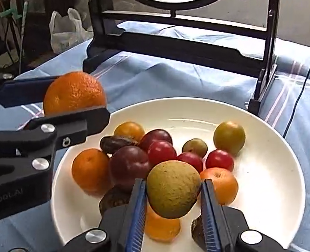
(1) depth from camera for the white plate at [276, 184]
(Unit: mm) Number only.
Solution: 249
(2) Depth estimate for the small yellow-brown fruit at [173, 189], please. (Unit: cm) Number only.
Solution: 11.3
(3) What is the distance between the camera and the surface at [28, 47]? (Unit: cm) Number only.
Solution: 171.1
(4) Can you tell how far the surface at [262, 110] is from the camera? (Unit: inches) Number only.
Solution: 14.5
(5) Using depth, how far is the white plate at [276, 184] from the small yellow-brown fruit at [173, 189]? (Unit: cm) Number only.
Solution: 18.2
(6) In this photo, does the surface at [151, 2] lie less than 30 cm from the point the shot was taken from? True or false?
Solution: false
